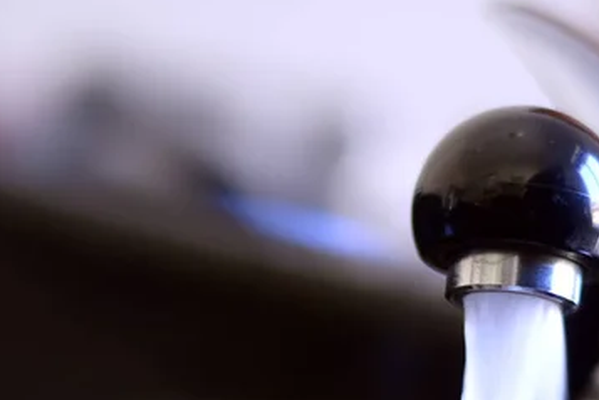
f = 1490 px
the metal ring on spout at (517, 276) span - 0.9 inches
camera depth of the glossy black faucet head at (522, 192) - 10.4 inches
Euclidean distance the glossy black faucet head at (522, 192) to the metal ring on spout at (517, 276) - 0.6 inches
